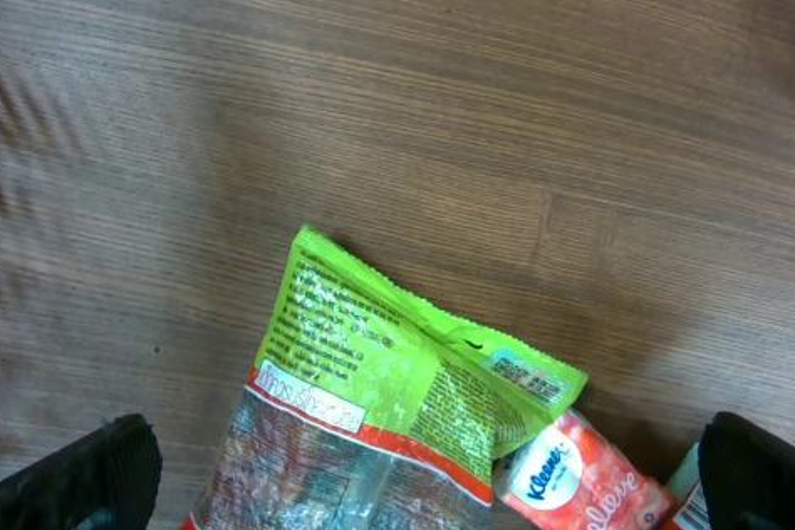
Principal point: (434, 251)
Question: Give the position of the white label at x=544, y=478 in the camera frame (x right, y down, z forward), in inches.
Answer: (2.0, 4.0, 9.6)

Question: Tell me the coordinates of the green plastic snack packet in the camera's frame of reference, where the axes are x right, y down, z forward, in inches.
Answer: (-0.5, 2.3, 8.7)

